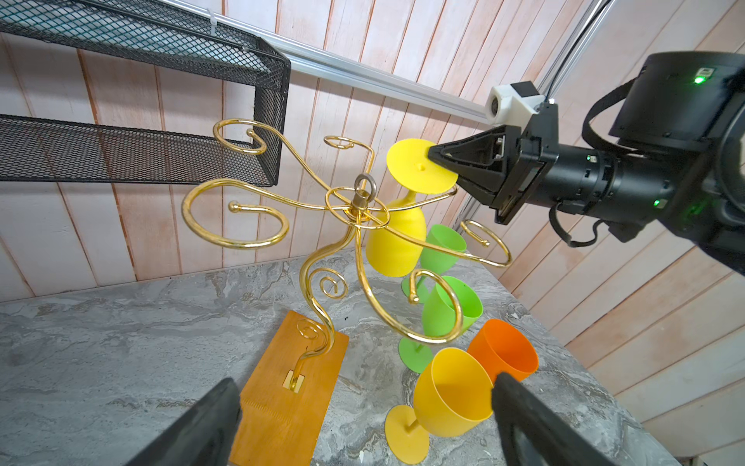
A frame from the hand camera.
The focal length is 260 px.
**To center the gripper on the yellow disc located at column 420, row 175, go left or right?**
Right

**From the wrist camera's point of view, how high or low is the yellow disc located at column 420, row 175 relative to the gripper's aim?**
Up 1.0 inches

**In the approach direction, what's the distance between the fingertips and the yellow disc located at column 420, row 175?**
7.5 inches

